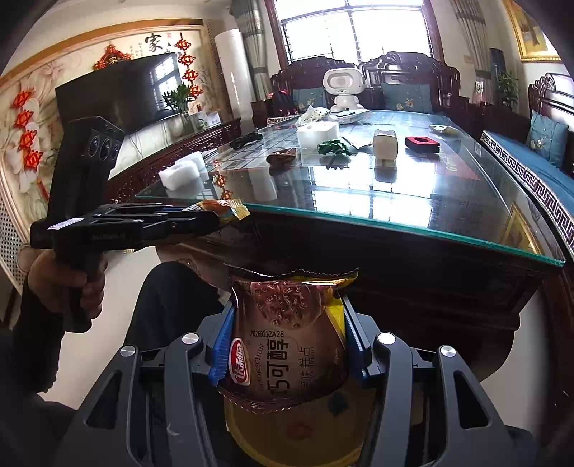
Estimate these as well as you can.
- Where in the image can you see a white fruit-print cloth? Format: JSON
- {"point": null}
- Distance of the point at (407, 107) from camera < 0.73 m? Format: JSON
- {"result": false}
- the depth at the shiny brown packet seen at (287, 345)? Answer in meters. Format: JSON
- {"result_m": 0.09}
